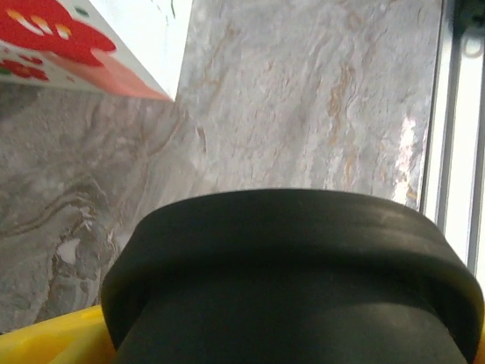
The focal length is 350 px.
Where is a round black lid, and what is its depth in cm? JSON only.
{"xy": [293, 283], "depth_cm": 5.6}
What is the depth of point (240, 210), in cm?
6.5
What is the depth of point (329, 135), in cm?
30.5
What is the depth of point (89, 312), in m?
0.081
